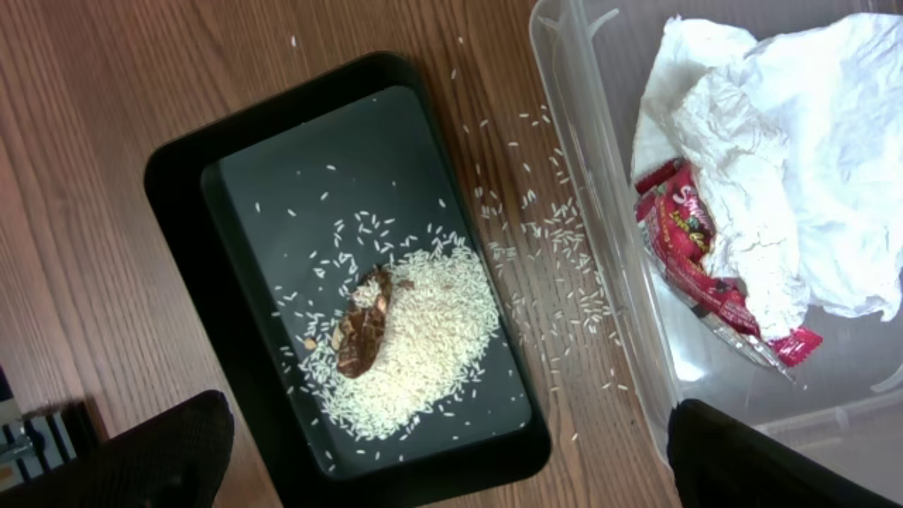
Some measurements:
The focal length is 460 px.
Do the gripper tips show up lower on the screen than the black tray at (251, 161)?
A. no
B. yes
B
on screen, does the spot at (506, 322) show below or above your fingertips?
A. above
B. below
A
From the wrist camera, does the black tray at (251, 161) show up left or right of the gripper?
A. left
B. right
A
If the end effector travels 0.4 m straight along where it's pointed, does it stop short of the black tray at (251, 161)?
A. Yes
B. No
B
